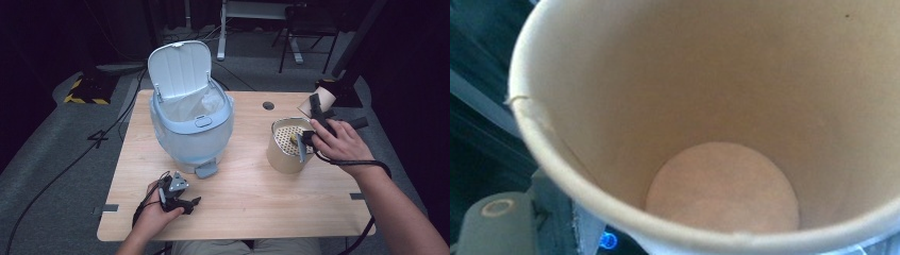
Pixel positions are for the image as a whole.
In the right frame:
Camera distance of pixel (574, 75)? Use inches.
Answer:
3.2 in
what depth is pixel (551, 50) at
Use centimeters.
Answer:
7.2 cm
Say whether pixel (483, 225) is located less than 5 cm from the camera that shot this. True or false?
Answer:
false
